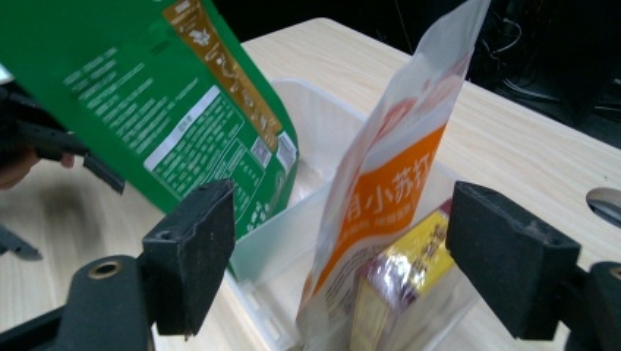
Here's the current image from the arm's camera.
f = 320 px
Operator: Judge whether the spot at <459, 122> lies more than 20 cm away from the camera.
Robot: yes
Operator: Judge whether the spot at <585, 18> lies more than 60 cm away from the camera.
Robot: yes
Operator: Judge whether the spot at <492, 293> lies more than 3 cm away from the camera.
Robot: yes
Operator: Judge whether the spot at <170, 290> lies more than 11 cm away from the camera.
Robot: no
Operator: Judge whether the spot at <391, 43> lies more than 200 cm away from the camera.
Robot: no
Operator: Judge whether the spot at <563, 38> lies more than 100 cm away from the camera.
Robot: yes
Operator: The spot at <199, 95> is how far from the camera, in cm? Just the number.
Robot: 20.6
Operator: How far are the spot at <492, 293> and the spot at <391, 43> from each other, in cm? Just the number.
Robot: 155.6
